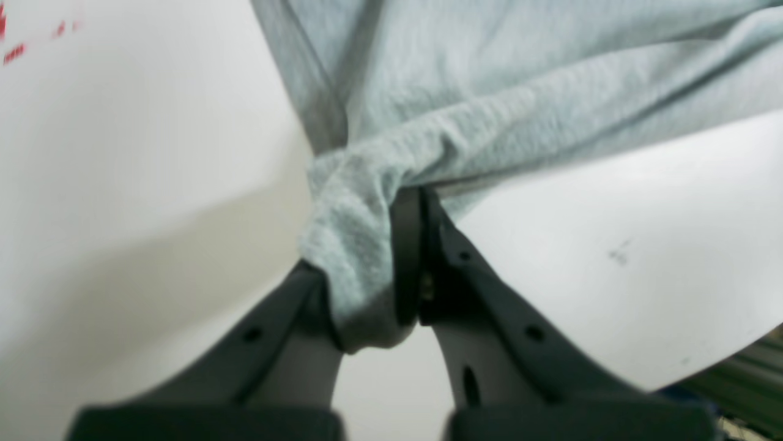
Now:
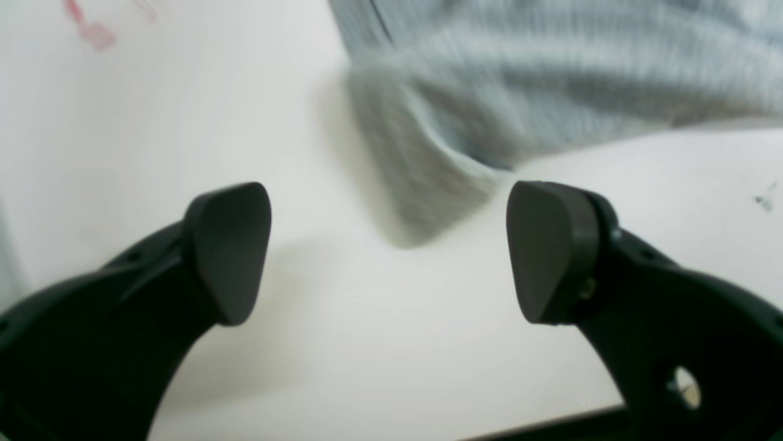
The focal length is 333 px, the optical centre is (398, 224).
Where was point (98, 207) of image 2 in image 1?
out of view
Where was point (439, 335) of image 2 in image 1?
[350, 377]
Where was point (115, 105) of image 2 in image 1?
[17, 123]
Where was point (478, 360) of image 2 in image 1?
[387, 403]
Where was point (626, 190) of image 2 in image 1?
[512, 241]
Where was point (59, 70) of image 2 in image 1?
out of view
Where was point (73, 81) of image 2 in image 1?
out of view
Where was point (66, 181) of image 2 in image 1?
out of view
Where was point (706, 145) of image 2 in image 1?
[567, 209]
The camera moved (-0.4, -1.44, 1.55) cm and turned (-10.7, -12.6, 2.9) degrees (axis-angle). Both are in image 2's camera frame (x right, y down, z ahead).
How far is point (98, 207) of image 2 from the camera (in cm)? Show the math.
Match in image 1: out of view, so can't triangulate
Depth by eye: about 25.1 cm
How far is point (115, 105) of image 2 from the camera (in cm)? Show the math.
Match in image 1: (17, 123)
Lens distortion: too large to triangulate
Depth by eye: about 23.4 cm
